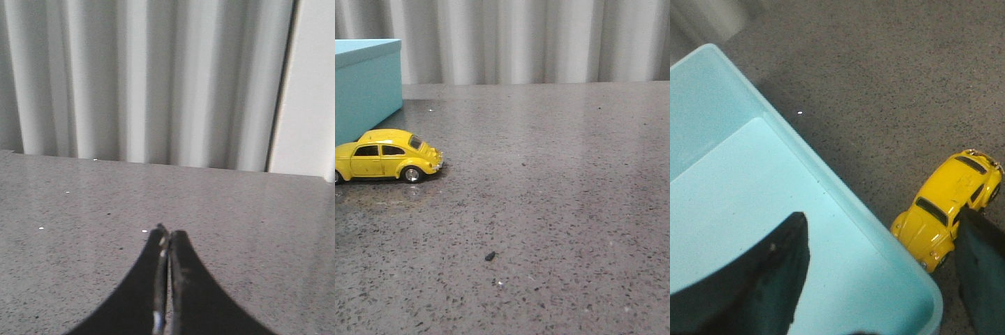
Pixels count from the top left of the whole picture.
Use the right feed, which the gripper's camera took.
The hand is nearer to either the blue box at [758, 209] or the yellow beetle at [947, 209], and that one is the yellow beetle.
